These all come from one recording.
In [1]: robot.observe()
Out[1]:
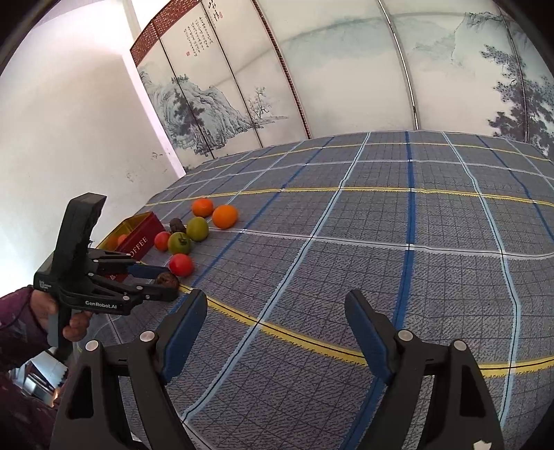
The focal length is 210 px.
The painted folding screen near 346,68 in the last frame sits 61.5 cm from the camera.
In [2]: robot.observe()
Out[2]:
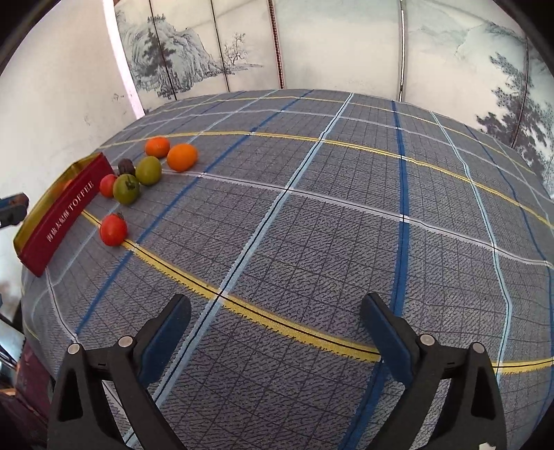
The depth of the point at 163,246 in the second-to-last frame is 32.4 cm.
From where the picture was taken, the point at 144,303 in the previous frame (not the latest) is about 23.7 cm away.
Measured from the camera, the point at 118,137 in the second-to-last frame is 137.6 cm away.
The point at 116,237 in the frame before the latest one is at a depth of 43.9 cm.
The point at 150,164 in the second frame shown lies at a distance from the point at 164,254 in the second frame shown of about 13.0 cm.
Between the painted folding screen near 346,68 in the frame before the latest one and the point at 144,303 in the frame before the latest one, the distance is 95.2 cm.
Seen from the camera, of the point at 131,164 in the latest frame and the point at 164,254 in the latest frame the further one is the point at 131,164 in the latest frame.
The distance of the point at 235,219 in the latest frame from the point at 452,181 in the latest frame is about 24.3 cm.
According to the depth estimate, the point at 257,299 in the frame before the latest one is 18.9 cm from the camera.
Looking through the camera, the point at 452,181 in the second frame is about 17.8 cm away.
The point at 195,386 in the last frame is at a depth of 9.2 cm.
